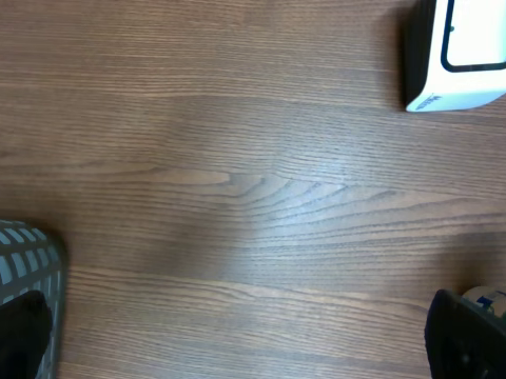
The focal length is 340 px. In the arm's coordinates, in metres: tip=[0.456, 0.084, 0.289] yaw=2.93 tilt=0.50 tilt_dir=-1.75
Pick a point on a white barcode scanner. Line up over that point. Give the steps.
White barcode scanner: at (467, 35)
Going straight down, the gripper lands at: (220, 231)
Error right in the picture ≈ 0.223 m
Error up in the picture ≈ 0.188 m
Picture right, in the arm's axes = (cos(yaw), sin(yaw)) = (cos(2.93), sin(2.93)) = (-0.978, 0.210)
Picture up, in the arm's axes = (-sin(yaw), cos(yaw)) = (-0.210, -0.978)
Move = error right × picture right + error up × picture up = 0.223 × (-0.978, 0.210) + 0.188 × (-0.210, -0.978) = (-0.258, -0.137) m
Goal = tip + move = (0.456, 0.084) + (-0.258, -0.137) = (0.198, -0.053) m
Distance to move = √((-0.258)² + (-0.137)²) = 0.292 m
Lined up before moving (within 0.02 m)? 0.292 ≥ 0.02, so no
